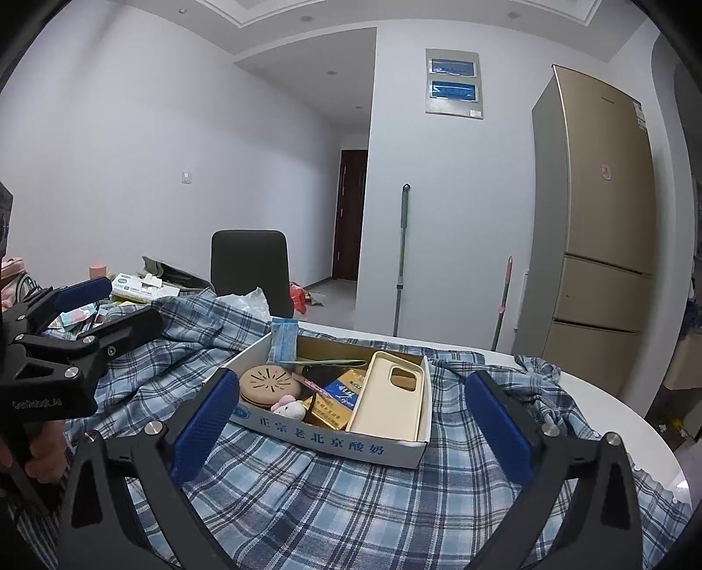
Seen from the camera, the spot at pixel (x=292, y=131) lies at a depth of 2.65 m.
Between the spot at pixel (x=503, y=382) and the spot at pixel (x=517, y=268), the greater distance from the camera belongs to the spot at pixel (x=517, y=268).
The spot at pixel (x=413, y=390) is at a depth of 0.33 m.
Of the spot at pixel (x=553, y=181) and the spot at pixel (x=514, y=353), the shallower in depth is the spot at pixel (x=553, y=181).
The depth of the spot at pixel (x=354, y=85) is 2.15 m.
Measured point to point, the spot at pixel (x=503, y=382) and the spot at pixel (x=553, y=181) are 1.03 m apart.
